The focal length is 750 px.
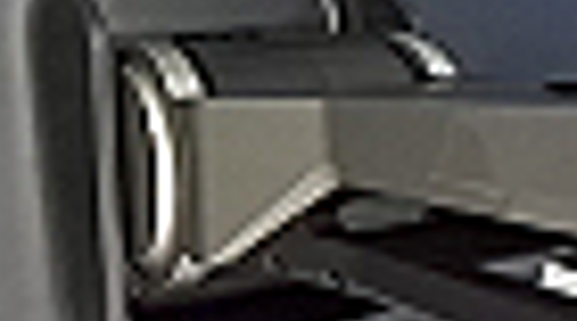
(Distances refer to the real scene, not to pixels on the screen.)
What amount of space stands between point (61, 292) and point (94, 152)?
0.254 feet

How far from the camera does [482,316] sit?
27.7cm

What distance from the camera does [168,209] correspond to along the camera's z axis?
13.69 inches

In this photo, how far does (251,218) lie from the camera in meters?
0.32

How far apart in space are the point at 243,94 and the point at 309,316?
17.2 cm

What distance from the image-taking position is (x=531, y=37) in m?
0.59

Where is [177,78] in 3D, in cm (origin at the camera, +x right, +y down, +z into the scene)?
(-5.2, -3.9, 34.7)

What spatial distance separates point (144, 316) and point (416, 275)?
0.636ft

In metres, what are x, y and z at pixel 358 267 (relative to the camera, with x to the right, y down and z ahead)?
(0.027, 0.043, 0.324)

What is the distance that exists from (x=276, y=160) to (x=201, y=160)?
0.03m

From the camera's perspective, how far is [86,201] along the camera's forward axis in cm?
38.1

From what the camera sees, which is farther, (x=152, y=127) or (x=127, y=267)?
(x=127, y=267)

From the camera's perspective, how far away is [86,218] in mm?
383

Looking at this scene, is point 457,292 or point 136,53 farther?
point 136,53

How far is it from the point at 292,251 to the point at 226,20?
200 millimetres

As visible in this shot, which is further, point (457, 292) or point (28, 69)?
point (28, 69)

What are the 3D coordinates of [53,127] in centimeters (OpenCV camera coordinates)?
(-12.4, -1.7, 38.1)

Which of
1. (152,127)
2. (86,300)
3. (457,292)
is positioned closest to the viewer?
(457,292)

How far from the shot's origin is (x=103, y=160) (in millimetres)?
368

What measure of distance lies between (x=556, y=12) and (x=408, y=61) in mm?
207

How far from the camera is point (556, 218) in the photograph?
0.24 m

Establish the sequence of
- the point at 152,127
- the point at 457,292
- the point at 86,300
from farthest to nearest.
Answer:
the point at 86,300
the point at 152,127
the point at 457,292

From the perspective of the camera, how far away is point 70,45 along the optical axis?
0.38 meters
